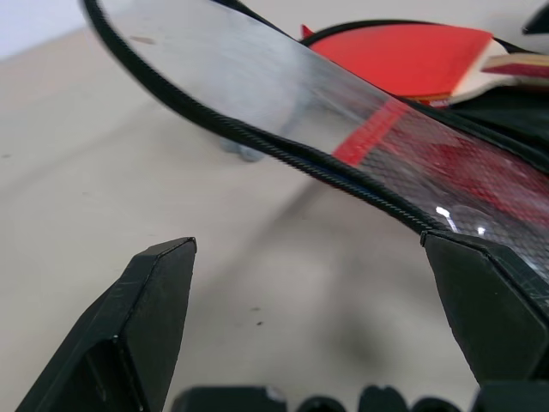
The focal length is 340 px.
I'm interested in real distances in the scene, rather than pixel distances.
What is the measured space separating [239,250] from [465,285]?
10.5 centimetres

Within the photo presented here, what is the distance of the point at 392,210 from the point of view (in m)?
0.104

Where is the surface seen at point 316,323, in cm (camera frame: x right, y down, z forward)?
(1.7, 4.6, 13.4)

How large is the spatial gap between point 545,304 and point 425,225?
0.045m

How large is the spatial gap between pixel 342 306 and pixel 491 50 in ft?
0.653

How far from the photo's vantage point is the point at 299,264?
154 mm

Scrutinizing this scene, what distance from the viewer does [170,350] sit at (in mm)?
78

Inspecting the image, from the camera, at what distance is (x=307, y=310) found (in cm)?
13.9

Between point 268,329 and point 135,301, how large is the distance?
79 millimetres

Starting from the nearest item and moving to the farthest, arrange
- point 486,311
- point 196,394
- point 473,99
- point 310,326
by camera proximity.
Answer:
point 196,394 → point 486,311 → point 310,326 → point 473,99

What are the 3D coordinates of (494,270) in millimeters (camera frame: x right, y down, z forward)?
(47, 13, 71)

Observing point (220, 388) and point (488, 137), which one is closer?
point (220, 388)

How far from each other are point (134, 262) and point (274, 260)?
3.48 inches

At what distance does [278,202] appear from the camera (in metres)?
0.184

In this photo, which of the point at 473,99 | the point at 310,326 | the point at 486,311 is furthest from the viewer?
the point at 473,99

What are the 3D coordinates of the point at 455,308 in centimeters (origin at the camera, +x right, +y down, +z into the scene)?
(4.5, 2.5, 8.4)

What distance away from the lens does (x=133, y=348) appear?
0.062 m

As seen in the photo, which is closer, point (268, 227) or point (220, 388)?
point (220, 388)

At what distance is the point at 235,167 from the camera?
20.5 centimetres

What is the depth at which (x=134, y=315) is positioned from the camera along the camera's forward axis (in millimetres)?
63

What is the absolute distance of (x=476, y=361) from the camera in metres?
0.075

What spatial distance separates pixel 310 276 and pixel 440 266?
0.216 ft
